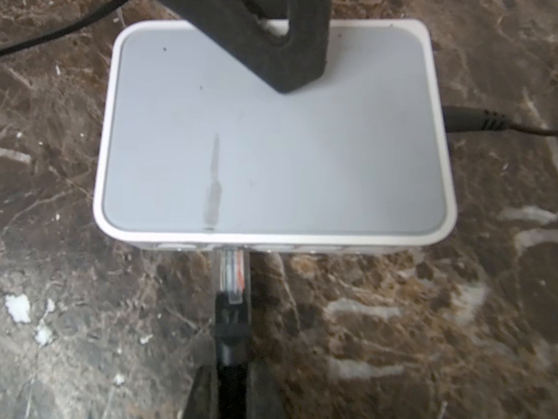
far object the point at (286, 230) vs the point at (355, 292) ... the point at (355, 292)
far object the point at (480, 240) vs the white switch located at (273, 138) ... the point at (480, 240)
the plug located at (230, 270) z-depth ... 9.8 cm
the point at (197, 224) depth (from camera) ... 9.2 cm
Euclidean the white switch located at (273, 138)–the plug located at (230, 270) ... 3.9 cm
